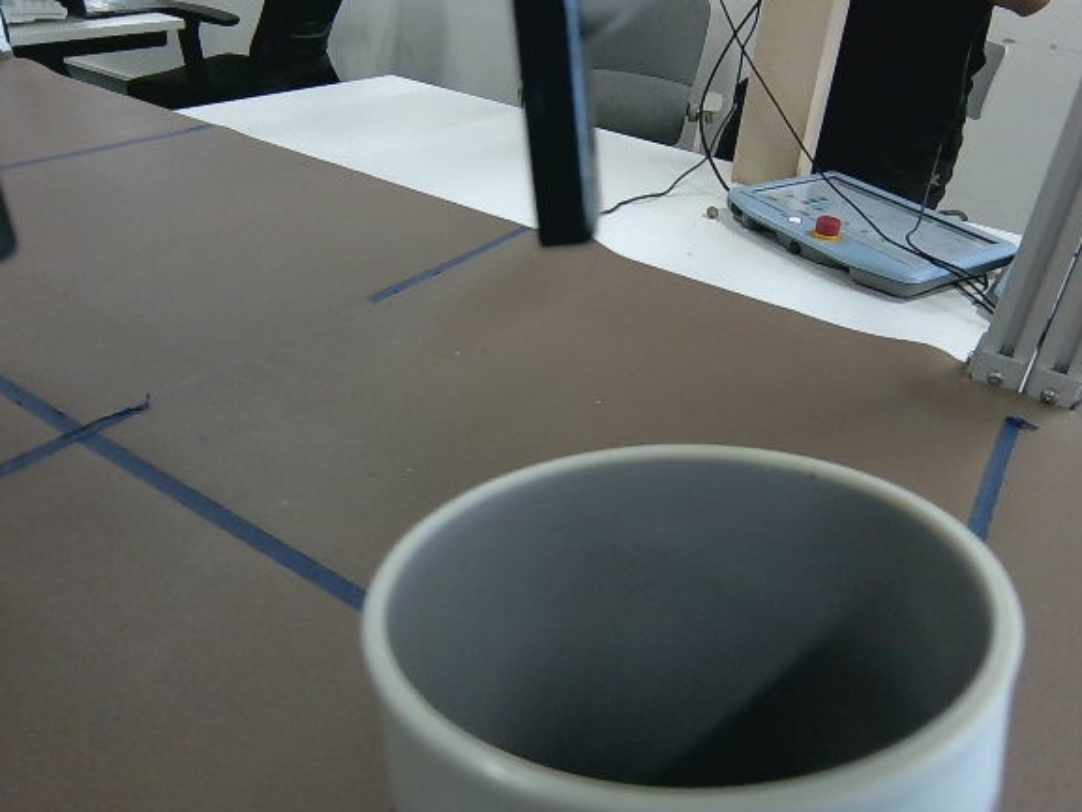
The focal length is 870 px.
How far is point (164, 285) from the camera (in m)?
0.590
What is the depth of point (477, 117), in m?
1.434
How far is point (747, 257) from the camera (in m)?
0.998
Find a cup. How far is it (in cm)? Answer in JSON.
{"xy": [636, 629], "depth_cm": 15.0}
